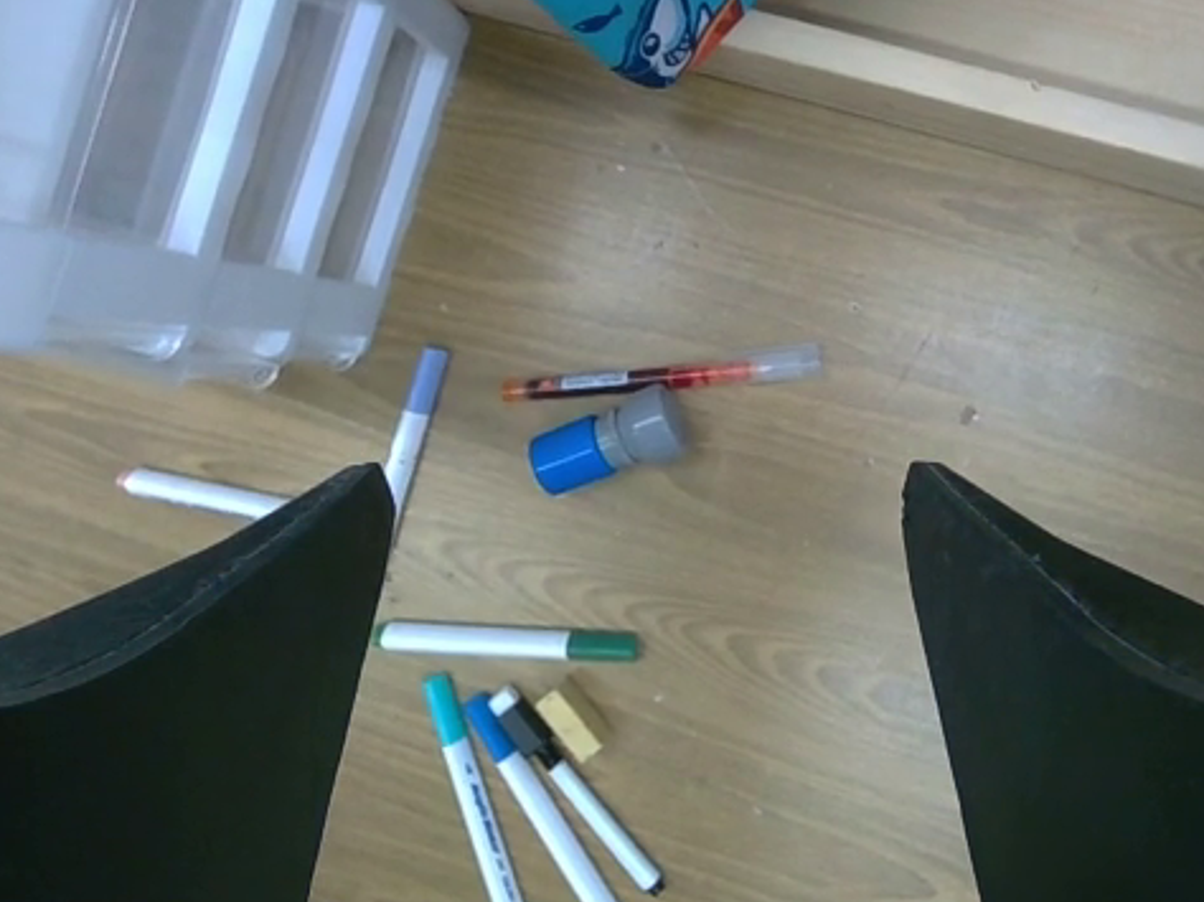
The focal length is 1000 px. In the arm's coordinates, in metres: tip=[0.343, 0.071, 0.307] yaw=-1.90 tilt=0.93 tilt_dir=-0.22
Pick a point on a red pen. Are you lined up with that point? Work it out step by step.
Red pen: pixel (651, 372)
Spot straight below the gripper: (768, 433)
Offset right in the picture ~ -0.051 m
Offset up in the picture ~ 0.028 m
Picture right, in the arm's axes = (cos(yaw), sin(yaw)) = (cos(-1.90), sin(-1.90)) = (-0.323, -0.946)
Picture up, in the arm's axes = (-sin(yaw), cos(yaw)) = (0.946, -0.323)
Move = offset right * picture right + offset up * picture up = -0.051 * (-0.323, -0.946) + 0.028 * (0.946, -0.323) = (0.043, 0.039) m
Target = tip + move = (0.343, 0.071) + (0.043, 0.039) = (0.386, 0.110) m
Length of the move = sqrt(0.043**2 + 0.039**2) = 0.058 m
Lined up (within 0.02 m)? 0.058 >= 0.02, so no
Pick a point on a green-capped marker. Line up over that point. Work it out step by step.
Green-capped marker: pixel (499, 641)
Spot straight below the gripper: (768, 433)
Offset right in the picture ~ -0.122 m
Offset up in the picture ~ -0.092 m
Picture right, in the arm's axes = (cos(yaw), sin(yaw)) = (cos(-1.90), sin(-1.90)) = (-0.323, -0.946)
Picture up, in the arm's axes = (-sin(yaw), cos(yaw)) = (0.946, -0.323)
Move = offset right * picture right + offset up * picture up = -0.122 * (-0.323, -0.946) + (-0.092) * (0.946, -0.323) = (-0.048, 0.145) m
Target = tip + move = (0.343, 0.071) + (-0.048, 0.145) = (0.295, 0.216) m
Length of the move = sqrt((-0.048)**2 + 0.145**2) = 0.153 m
Lined up already (within 0.02 m)? 0.153 >= 0.02, so no
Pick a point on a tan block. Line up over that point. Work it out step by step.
Tan block: pixel (575, 720)
Spot straight below the gripper: (768, 433)
Offset right in the picture ~ -0.084 m
Offset up in the picture ~ -0.122 m
Picture right, in the arm's axes = (cos(yaw), sin(yaw)) = (cos(-1.90), sin(-1.90)) = (-0.323, -0.946)
Picture up, in the arm's axes = (-sin(yaw), cos(yaw)) = (0.946, -0.323)
Move = offset right * picture right + offset up * picture up = -0.084 * (-0.323, -0.946) + (-0.122) * (0.946, -0.323) = (-0.088, 0.119) m
Target = tip + move = (0.343, 0.071) + (-0.088, 0.119) = (0.255, 0.190) m
Length of the move = sqrt((-0.088)**2 + 0.119**2) = 0.148 m
Lined up already (within 0.02 m)? 0.148 >= 0.02, so no
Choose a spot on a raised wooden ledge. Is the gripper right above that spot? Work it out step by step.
Raised wooden ledge: pixel (1184, 47)
Spot straight below the gripper: (768, 433)
Offset right in the picture ~ 0.176 m
Offset up in the picture ~ 0.158 m
Picture right, in the arm's axes = (cos(yaw), sin(yaw)) = (cos(-1.90), sin(-1.90)) = (-0.323, -0.946)
Picture up, in the arm's axes = (-sin(yaw), cos(yaw)) = (0.946, -0.323)
Move = offset right * picture right + offset up * picture up = 0.176 * (-0.323, -0.946) + 0.158 * (0.946, -0.323) = (0.093, -0.218) m
Target = tip + move = (0.343, 0.071) + (0.093, -0.218) = (0.436, -0.147) m
Length of the move = sqrt(0.093**2 + (-0.218)**2) = 0.237 m
Lined up (within 0.02 m)? 0.237 >= 0.02, so no
